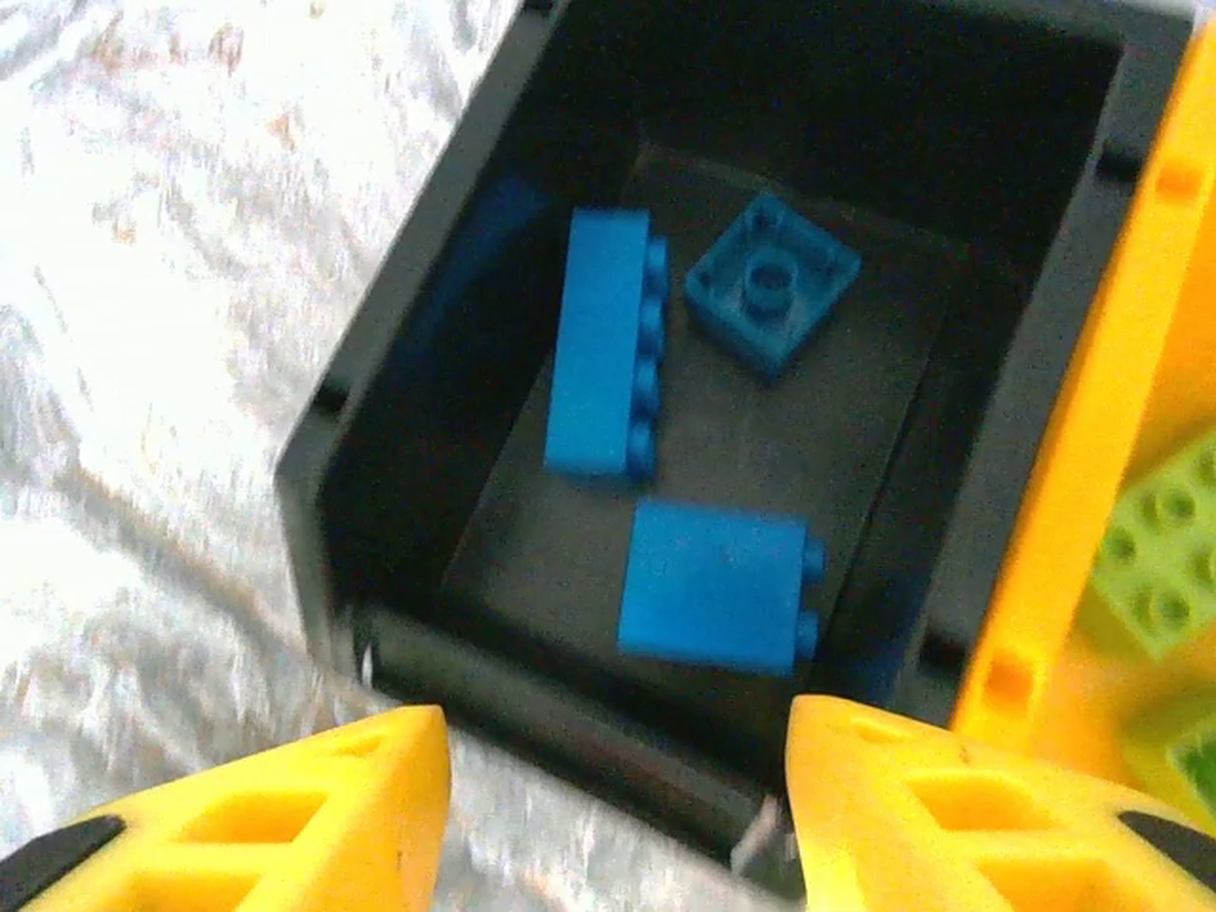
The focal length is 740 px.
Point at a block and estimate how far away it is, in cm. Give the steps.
Pixel: (713, 588)
Edge pixels: (625, 573), (801, 598)
Size in the image = sqrt((801 - 625)^2 + (598 - 573)^2) = 178 px
Physical size ≈ 3.9 cm
Depth = focal length * physical size / size in the image = 740 * 3.9 / 178 = 16.2 cm
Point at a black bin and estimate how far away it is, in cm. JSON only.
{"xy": [409, 323], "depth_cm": 14.0}
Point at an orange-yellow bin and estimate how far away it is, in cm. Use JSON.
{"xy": [1083, 477], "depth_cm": 11.5}
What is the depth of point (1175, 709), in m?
0.17
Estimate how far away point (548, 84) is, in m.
0.15
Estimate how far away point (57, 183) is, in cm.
25.0
